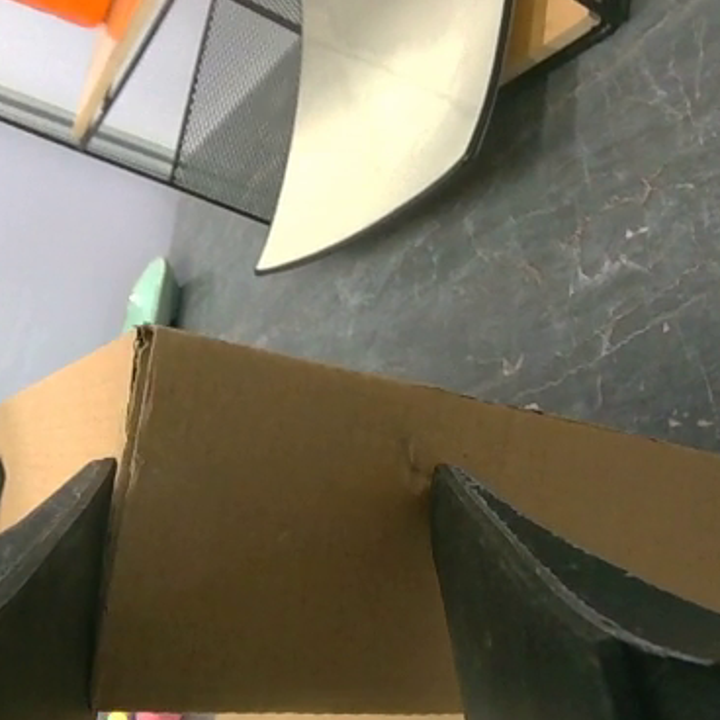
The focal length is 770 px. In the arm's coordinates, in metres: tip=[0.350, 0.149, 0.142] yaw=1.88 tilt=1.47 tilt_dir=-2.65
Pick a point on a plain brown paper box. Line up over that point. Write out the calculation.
Plain brown paper box: pixel (274, 587)
Spot straight below the gripper: (286, 480)
Error right in the image: about 0.010 m
Error up in the image: about -0.023 m
Image right, in the arm's axes = (cos(yaw), sin(yaw)) = (cos(1.88), sin(1.88)) = (-0.304, 0.953)
Image up, in the arm's axes = (-sin(yaw), cos(yaw)) = (-0.953, -0.304)
Move = error right * image right + error up * image up = 0.010 * (-0.304, 0.953) + (-0.023) * (-0.953, -0.304) = (0.019, 0.017) m
Target = tip + move = (0.350, 0.149) + (0.019, 0.017) = (0.369, 0.166) m
Length of the move = sqrt(0.019^2 + 0.017^2) = 0.025 m
Lined up before the move (within 0.02 m)? 0.025 >= 0.02, so no
